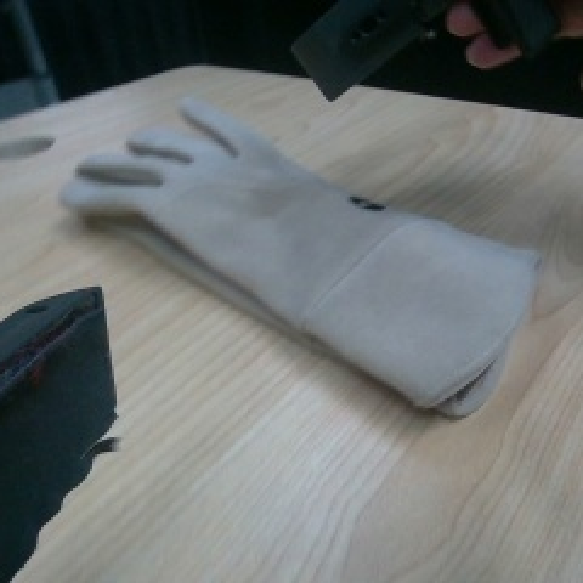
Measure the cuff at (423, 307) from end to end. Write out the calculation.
True size ≈ 6.2 cm
Endpoints: (344, 275), (508, 342)
Apparent size = √((508 − 344)² + (342 − 275)²) = 177 px
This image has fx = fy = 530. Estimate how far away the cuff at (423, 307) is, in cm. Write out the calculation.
Depth = focal length × true size / apparent size = 530 × 6.2 / 177 = 18.6 cm
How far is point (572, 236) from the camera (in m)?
0.250
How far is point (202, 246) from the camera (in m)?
0.234
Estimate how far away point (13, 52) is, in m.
1.262
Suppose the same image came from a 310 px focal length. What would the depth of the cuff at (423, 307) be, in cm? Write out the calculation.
Depth = focal length × true size / apparent size = 310 × 6.2 / 177 = 10.9 cm
